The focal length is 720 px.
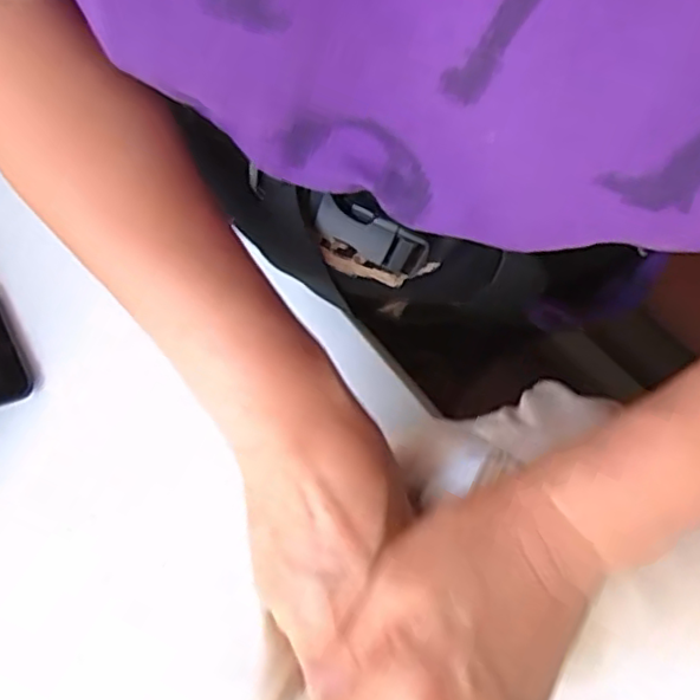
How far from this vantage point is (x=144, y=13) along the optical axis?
207 mm

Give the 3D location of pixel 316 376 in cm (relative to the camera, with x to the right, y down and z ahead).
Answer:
(-1.5, 0.9, 30.7)

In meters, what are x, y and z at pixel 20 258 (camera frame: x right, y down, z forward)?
(-0.210, -0.060, 0.445)

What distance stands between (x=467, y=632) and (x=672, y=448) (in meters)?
0.095

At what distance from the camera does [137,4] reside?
0.205m

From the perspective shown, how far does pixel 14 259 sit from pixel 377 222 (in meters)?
0.261

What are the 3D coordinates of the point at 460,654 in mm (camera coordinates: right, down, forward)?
(35, 97, 262)

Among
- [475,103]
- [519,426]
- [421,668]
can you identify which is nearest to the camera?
[475,103]

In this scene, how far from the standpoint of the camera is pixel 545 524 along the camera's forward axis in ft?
0.905

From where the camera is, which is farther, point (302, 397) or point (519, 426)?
point (519, 426)

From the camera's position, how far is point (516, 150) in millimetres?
234

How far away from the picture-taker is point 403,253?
0.322m

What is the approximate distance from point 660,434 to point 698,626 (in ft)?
0.333

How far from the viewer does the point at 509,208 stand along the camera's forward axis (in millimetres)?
266

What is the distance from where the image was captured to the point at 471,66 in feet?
0.689

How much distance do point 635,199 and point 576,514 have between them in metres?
0.115

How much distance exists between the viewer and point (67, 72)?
25.5 cm

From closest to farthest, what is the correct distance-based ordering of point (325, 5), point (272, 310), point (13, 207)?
point (325, 5), point (272, 310), point (13, 207)

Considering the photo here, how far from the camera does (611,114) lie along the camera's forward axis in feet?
0.672

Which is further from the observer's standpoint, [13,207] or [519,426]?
[13,207]

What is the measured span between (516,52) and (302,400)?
0.162m

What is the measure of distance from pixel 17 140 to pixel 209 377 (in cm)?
12.2
